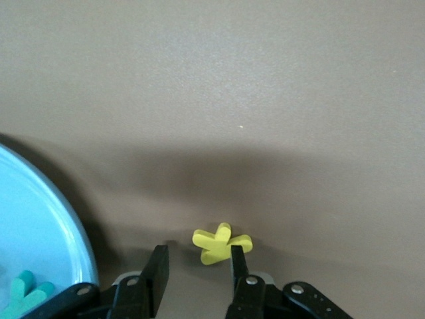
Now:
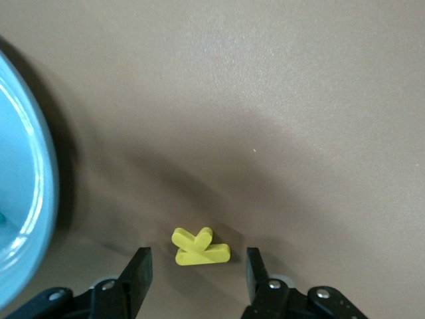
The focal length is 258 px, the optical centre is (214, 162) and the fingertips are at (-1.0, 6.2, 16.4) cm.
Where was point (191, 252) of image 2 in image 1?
[214, 250]
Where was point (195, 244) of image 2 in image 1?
[216, 240]
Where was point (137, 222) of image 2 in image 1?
[162, 231]
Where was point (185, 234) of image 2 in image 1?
[205, 234]
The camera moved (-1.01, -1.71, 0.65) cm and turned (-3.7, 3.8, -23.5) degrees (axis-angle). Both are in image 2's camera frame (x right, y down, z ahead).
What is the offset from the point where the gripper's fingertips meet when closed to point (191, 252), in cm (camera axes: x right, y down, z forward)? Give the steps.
In image 1: (214, 250)
Lens distortion: small
Without the rotation = (214, 250) rotated by (3.7, -3.8, 23.5) degrees = (166, 222)
Disparity in y = 222 - 252 = -30 px
Pixels from centre = 222 - 162 = 60 px
Depth = (focal length · move down - pixels from centre · move ahead) / disparity = (258 · (-1.71) - 60 · 0.65) / (-30) = (-441.18 - 39) / (-30) = -480.18 / (-30) = 16.0 cm
Right of the camera = (x - centre x) · depth / focal length = (191 - 214) · 16.0 / 258 = -1.4 cm
Down from the camera = (y - centre y) · depth / focal length = (252 - 162) · 16.0 / 258 = 5.6 cm
Offset = (right, down, depth) - fingertips = (-1.4, 5.6, 16.0) - (-1.0, 6.2, 16.4) = (-0.4, -0.6, -0.4) cm
Between the fingers? yes
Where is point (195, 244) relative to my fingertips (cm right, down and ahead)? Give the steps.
In image 1: (216, 240)
Lens distortion: small
Without the rotation = (216, 240) rotated by (3.7, -3.8, 23.5) degrees = (172, 214)
Disparity in y = 214 - 244 = -30 px
Pixels from centre = 214 - 162 = 52 px
Depth = (focal length · move down - pixels from centre · move ahead) / disparity = (258 · (-1.71) - 52 · 0.65) / (-30) = (-441.18 - 33.8) / (-30) = -474.98 / (-30) = 15.8 cm
Right of the camera = (x - centre x) · depth / focal length = (195 - 214) · 15.8 / 258 = -1.2 cm
Down from the camera = (y - centre y) · depth / focal length = (244 - 162) · 15.8 / 258 = 5.0 cm
Offset = (right, down, depth) - fingertips = (-1.2, 5.0, 15.8) - (-1.0, 6.2, 16.4) = (-0.2, -1.2, -0.6) cm
Between the fingers? maybe
